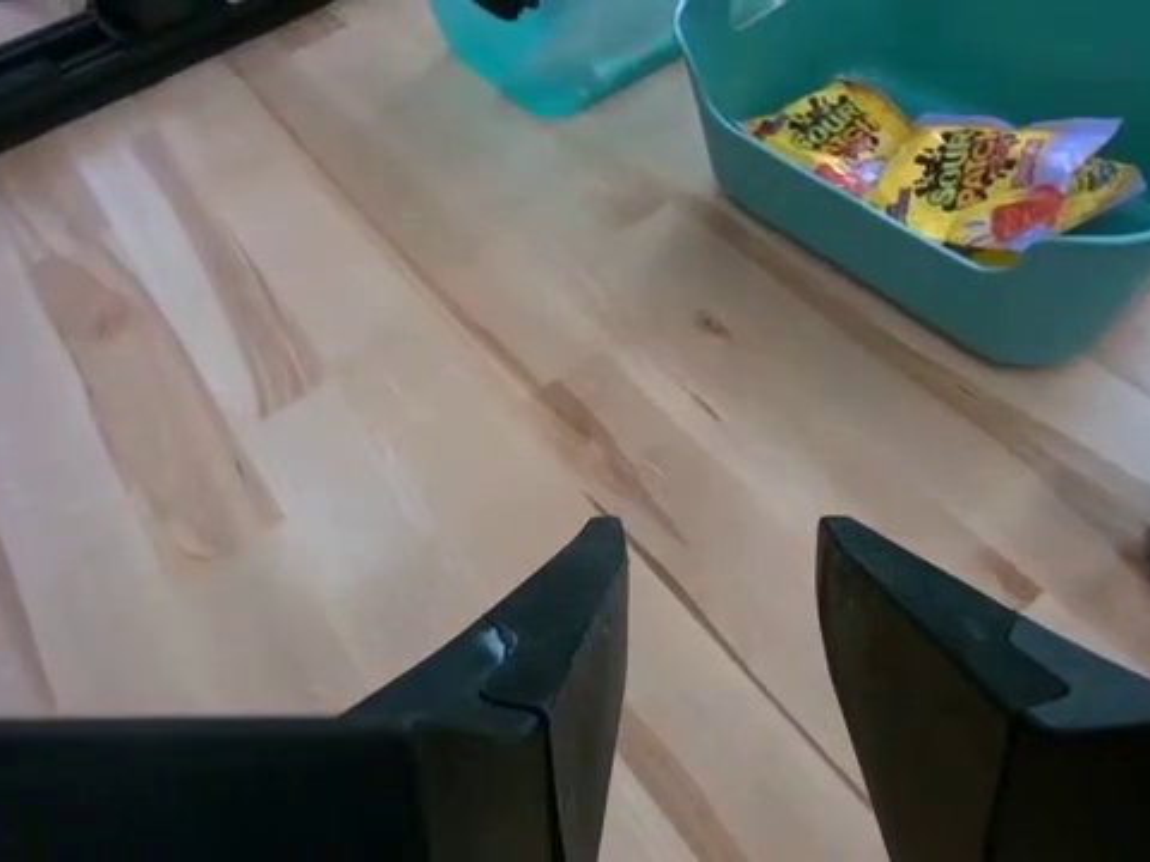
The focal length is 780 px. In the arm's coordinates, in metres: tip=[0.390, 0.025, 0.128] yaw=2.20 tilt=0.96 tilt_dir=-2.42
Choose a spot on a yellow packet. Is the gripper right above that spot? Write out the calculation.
Yellow packet: at (976, 178)
Going straight down, the gripper lands at: (769, 759)
Gap right in the image ≈ 0.093 m
Gap up in the image ≈ 0.199 m
Image right, in the arm's axes = (cos(yaw), sin(yaw)) = (cos(2.20), sin(2.20)) = (-0.589, 0.808)
Image up, in the arm's axes = (-sin(yaw), cos(yaw)) = (-0.808, -0.589)
Move = gap right × image right + gap up × image up = 0.093 × (-0.589, 0.808) + 0.199 × (-0.808, -0.589) = (-0.216, -0.042) m
Goal = tip + move = (0.390, 0.025) + (-0.216, -0.042) = (0.174, -0.017) m
Distance to move = √((-0.216)² + (-0.042)²) = 0.220 m
Lined up (within 0.02 m)? 0.220 ≥ 0.02, so no
